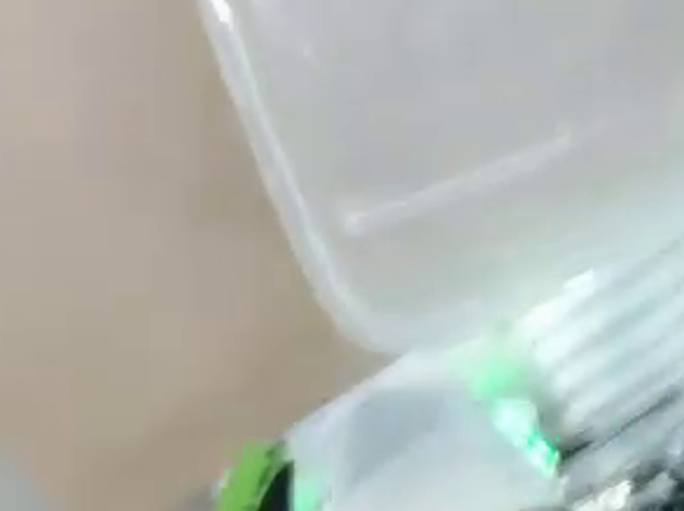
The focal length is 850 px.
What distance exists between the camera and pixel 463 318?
1.387ft

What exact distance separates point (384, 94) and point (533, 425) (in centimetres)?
30.2

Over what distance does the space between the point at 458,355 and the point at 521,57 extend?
0.232 m

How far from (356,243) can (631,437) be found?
13.35 inches

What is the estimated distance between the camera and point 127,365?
0.386 meters

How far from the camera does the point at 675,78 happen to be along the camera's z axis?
1.392ft

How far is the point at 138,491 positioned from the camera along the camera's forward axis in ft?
1.311

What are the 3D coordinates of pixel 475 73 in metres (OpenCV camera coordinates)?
(0.063, -0.088, 0.397)

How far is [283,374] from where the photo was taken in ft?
1.330

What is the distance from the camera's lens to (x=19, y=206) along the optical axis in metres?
0.359

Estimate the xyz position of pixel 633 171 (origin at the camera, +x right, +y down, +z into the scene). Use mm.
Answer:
(154, -45, 429)

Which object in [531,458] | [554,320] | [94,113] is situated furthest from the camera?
[554,320]

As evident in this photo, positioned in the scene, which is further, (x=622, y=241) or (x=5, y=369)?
(x=622, y=241)

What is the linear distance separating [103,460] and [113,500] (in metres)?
0.022

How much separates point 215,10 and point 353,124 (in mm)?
82

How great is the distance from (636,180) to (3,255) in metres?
0.318

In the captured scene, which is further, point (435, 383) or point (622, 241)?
point (435, 383)

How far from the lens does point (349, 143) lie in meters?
0.390

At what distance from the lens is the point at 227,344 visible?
0.395 meters

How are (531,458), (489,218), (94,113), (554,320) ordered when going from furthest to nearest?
(554,320), (531,458), (489,218), (94,113)

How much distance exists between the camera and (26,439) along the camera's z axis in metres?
0.381

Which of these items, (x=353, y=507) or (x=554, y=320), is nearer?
(x=353, y=507)

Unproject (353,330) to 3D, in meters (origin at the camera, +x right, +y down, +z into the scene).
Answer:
(0.005, 0.036, 0.409)
